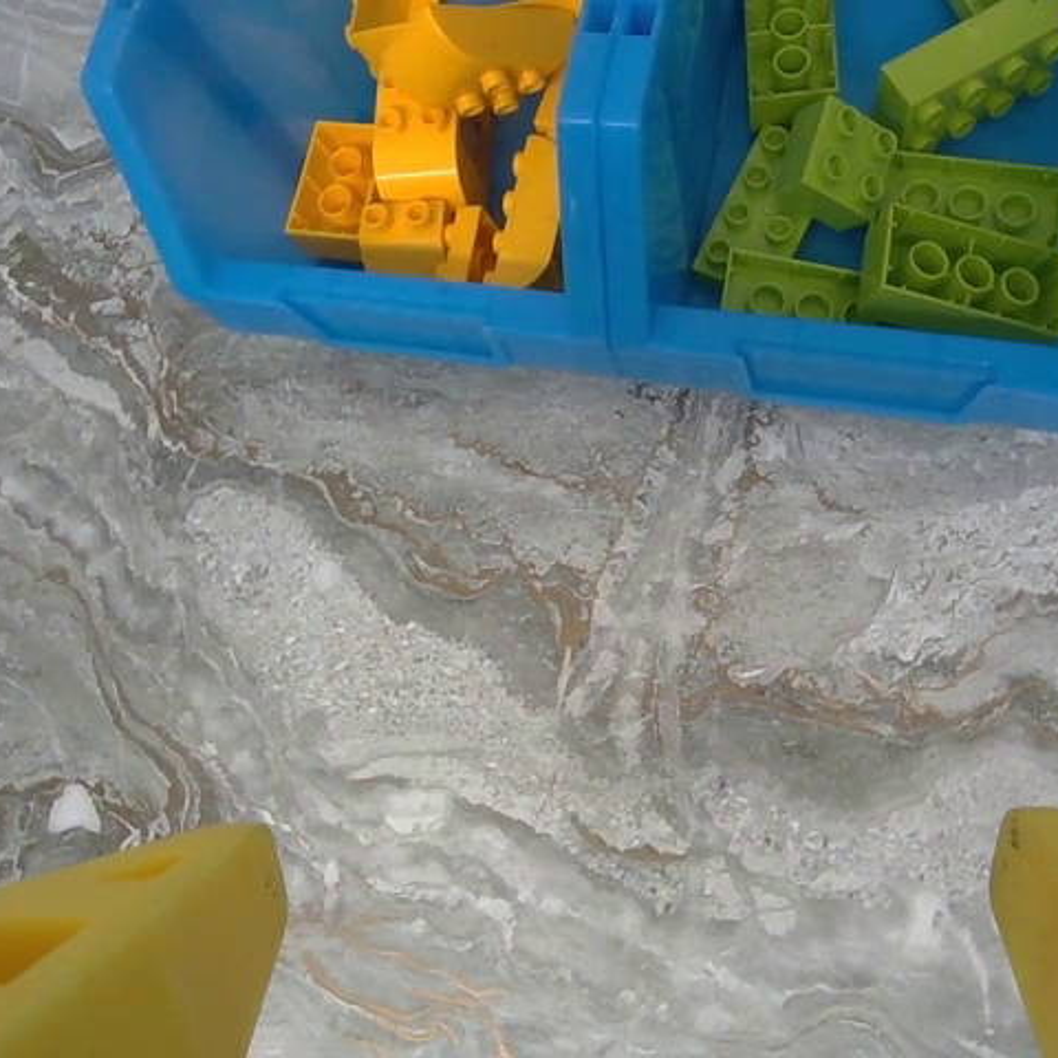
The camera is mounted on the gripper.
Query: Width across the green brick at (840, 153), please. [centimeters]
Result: Roughly 3.6 cm.
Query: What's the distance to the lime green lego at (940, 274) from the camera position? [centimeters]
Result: Roughly 27.0 cm.
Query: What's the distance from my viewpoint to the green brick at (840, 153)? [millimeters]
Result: Roughly 286 mm.
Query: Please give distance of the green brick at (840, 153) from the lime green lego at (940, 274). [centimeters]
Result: Roughly 5.5 cm.
